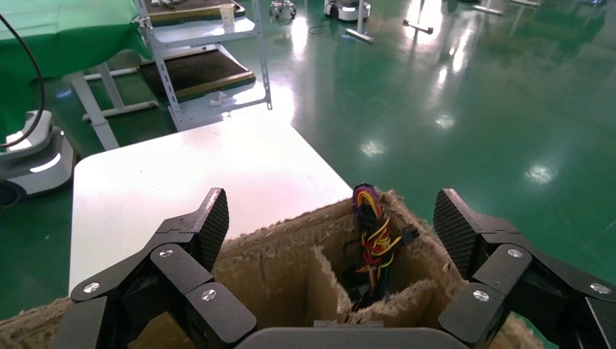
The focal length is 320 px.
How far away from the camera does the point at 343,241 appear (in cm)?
33.8

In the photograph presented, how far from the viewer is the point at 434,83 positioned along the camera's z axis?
105.96 inches

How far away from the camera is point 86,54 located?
113.2cm

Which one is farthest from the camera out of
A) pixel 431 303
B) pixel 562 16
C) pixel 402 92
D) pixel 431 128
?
pixel 562 16

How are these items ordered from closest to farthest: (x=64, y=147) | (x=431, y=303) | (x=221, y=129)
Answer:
(x=431, y=303)
(x=221, y=129)
(x=64, y=147)

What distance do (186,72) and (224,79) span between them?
278 millimetres

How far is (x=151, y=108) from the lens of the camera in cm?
233.6

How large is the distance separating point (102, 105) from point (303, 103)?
60.33 inches

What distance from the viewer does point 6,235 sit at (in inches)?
58.40

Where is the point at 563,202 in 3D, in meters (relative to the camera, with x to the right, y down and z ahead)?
(1.293, 0.125, 1.604)

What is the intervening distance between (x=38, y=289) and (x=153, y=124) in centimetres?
122.1

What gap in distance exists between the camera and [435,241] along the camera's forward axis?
29.3 centimetres

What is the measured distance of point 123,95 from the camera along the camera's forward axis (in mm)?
2509

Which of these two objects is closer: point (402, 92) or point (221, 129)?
point (221, 129)

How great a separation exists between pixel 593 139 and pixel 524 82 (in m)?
0.852

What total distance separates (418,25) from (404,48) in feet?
2.420

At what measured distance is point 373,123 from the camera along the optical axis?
2.272 metres

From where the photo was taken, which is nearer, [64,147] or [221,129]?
[221,129]

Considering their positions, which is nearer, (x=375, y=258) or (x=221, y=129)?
(x=375, y=258)

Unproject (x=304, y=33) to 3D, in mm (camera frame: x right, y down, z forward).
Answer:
(-79, -1793, 3929)

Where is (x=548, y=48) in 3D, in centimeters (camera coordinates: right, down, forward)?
(245.5, -133.5, 323.1)

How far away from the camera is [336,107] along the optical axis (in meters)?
2.479

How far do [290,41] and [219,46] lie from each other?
1.815 metres
